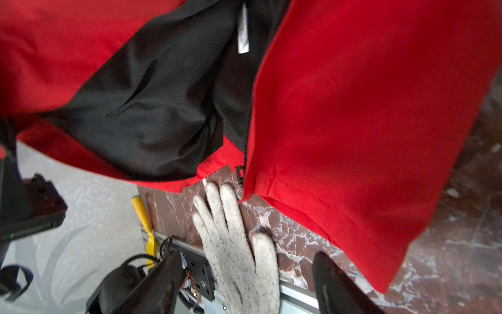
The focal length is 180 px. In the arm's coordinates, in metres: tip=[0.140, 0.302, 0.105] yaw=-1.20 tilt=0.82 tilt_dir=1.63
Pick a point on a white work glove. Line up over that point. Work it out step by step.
White work glove: at (236, 245)
Spot straight below the gripper: (309, 204)
Error right in the picture: about -0.095 m
Error up in the picture: about -0.091 m
Picture right, in the arm's axes = (cos(yaw), sin(yaw)) = (cos(-1.20), sin(-1.20)) = (0.362, -0.932)
Picture up, in the arm's axes = (-sin(yaw), cos(yaw)) = (0.932, 0.362)
Move = error right * picture right + error up * picture up = -0.095 * (0.362, -0.932) + (-0.091) * (0.932, 0.362) = (-0.119, 0.056) m
New position = tip + move = (0.140, 0.302) + (-0.119, 0.056) = (0.021, 0.358) m
Distance to move = sqrt((-0.119)^2 + 0.056^2) = 0.132 m
Lined up already (within 0.02 m)? 0.132 >= 0.02, so no
